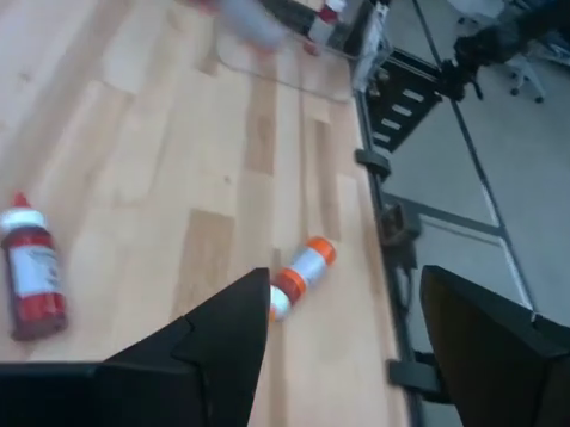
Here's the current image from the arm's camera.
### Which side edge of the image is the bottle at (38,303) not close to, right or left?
right

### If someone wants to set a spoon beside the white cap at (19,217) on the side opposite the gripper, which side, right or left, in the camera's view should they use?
left

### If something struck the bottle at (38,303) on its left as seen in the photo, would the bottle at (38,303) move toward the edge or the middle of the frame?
the middle

